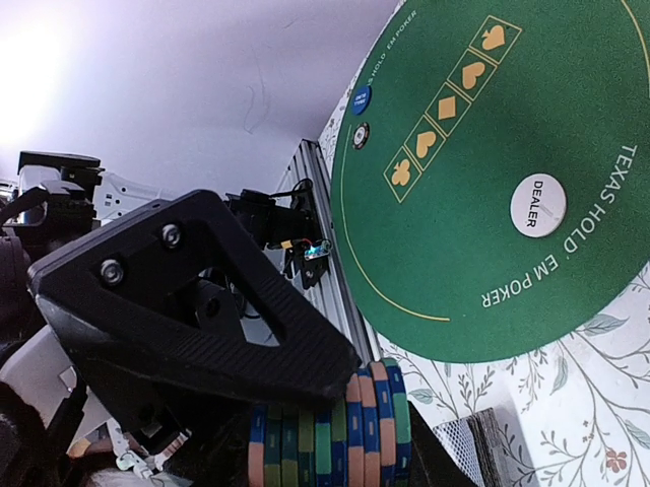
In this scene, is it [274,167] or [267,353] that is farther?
[274,167]

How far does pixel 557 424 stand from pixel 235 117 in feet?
2.179

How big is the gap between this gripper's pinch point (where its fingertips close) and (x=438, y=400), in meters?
0.221

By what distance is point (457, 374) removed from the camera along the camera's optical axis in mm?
260

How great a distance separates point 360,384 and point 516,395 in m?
0.202

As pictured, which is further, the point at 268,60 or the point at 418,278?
the point at 268,60

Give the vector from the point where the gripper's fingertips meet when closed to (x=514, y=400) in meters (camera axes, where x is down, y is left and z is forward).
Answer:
(0.063, -0.134, 0.114)

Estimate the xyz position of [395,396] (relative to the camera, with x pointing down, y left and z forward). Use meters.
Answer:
(0.034, -0.015, 0.069)

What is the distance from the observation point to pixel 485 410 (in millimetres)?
213

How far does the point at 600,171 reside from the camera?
0.176 m

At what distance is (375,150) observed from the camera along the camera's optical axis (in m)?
0.435

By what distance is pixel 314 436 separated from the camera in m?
0.063

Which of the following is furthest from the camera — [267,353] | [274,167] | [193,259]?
[274,167]

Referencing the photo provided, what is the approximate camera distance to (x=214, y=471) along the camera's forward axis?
0.197 feet

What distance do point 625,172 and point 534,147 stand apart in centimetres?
7.8

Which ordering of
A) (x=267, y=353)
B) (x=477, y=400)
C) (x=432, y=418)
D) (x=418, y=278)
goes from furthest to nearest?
(x=418, y=278)
(x=432, y=418)
(x=477, y=400)
(x=267, y=353)

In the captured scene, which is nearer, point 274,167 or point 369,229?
point 369,229

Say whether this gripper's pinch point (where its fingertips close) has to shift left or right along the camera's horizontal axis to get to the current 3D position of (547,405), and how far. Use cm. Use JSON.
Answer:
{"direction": "right", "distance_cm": 14.8}

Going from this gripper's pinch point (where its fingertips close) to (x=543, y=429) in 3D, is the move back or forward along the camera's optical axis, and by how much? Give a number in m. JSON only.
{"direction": "forward", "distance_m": 0.086}

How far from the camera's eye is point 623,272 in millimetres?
156

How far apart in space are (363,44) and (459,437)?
23.38 inches

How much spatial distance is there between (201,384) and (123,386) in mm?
54

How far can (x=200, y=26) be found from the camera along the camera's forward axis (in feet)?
1.548

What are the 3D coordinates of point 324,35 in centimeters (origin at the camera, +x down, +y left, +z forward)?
(-35.2, 0.4, 52.0)

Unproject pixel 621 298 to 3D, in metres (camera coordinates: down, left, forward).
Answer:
(0.035, -0.179, 0.156)

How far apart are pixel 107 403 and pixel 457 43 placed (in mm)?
413

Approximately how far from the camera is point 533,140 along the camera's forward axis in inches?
8.97
